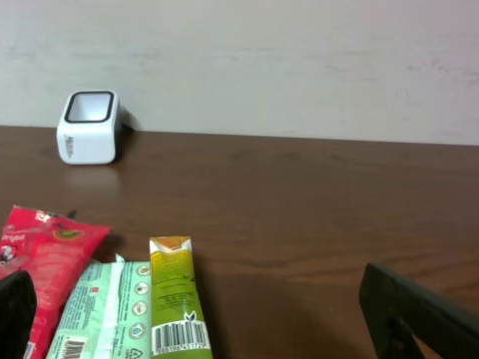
1. If this image were rotated 180 degrees, which side of the gripper would the scanner be on, left or right? Format: JSON
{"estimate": "right"}
2. Sweeping left in the camera image, does the gripper travel toward or away from the scanner? Format: JSON
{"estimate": "toward"}
3. If y counts upward from the bottom of the image, does min(y of the green pack, y of the scanner) equal the y of the green pack? Format: JSON
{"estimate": "yes"}
